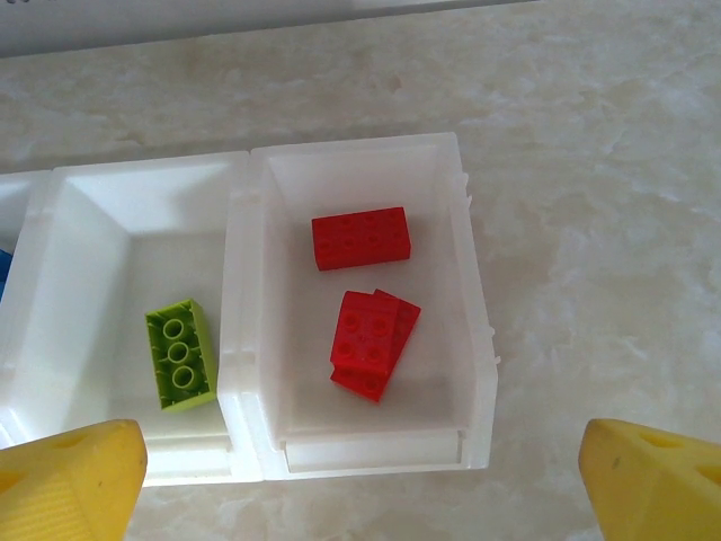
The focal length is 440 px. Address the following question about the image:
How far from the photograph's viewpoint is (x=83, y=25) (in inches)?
16.36

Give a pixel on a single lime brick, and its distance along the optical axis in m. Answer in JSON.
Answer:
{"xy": [181, 355], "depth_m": 0.281}

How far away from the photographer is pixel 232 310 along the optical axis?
0.730 feet

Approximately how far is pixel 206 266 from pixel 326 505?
17.7 cm

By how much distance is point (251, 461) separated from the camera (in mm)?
227

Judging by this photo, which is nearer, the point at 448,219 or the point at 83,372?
the point at 448,219

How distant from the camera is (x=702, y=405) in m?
0.264

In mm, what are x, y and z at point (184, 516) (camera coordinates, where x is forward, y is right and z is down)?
(260, -104, 143)

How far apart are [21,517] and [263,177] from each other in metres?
0.210

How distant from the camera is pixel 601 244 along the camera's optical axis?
12.12 inches

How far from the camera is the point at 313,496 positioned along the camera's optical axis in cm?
26.0

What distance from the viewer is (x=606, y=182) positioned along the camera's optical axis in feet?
1.069

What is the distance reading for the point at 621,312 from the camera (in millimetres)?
289

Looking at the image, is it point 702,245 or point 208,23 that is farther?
point 208,23

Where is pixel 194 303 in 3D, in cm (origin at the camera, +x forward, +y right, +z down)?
(28.6, -10.8, 1.8)

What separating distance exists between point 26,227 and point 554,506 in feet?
1.117

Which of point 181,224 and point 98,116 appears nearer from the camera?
point 181,224

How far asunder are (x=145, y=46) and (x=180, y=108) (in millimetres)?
90
